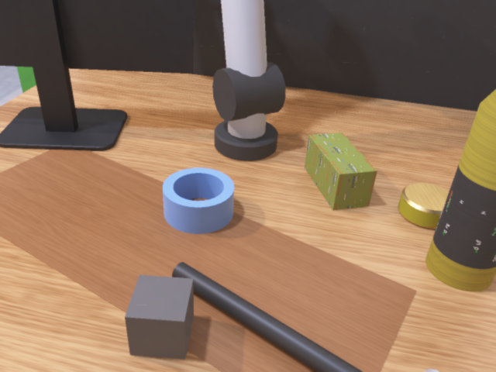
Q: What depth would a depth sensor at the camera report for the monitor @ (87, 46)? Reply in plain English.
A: Roughly 82.9cm from the viewpoint.
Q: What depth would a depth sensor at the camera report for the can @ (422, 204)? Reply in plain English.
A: Roughly 70.4cm from the viewpoint.
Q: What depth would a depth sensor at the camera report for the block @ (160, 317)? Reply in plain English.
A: Roughly 46.5cm from the viewpoint.
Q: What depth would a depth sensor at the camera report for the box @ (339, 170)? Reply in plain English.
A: Roughly 70.9cm from the viewpoint.
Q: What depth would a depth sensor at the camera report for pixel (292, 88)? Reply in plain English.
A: Roughly 117.2cm from the viewpoint.
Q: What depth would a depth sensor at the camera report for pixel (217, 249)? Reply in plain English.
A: Roughly 64.4cm from the viewpoint.
